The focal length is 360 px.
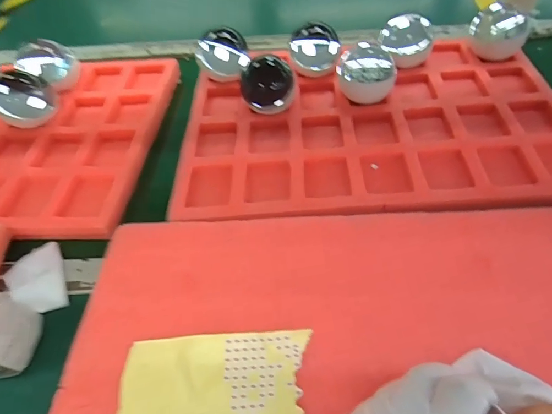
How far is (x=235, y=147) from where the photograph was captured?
46.4 cm

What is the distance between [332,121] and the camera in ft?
1.547

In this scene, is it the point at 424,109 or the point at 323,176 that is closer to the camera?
the point at 323,176

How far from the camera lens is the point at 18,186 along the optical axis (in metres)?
0.468

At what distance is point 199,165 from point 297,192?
5.13 inches

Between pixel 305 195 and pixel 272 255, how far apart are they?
84mm

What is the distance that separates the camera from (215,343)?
11.69 inches

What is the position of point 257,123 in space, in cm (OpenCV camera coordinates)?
(-2.3, -11.3, 48.6)

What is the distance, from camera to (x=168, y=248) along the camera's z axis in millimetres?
370

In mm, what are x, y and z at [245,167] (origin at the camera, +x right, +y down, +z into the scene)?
(-36, -48, 438)

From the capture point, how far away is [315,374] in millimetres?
283

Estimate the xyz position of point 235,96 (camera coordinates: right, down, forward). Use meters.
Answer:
(-0.059, -0.165, 0.540)

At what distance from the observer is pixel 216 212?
400mm

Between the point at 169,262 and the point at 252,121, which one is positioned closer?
the point at 169,262

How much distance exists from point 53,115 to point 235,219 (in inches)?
13.59

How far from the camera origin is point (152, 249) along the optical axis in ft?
1.210

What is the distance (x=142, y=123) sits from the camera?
50.5cm

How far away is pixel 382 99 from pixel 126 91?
0.386 metres

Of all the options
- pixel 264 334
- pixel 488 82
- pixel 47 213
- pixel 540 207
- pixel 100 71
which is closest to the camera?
pixel 264 334

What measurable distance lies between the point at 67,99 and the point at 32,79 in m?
0.046

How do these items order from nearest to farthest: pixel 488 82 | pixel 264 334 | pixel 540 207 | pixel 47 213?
pixel 264 334
pixel 540 207
pixel 47 213
pixel 488 82

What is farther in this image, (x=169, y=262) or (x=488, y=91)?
(x=488, y=91)

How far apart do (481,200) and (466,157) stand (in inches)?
2.87
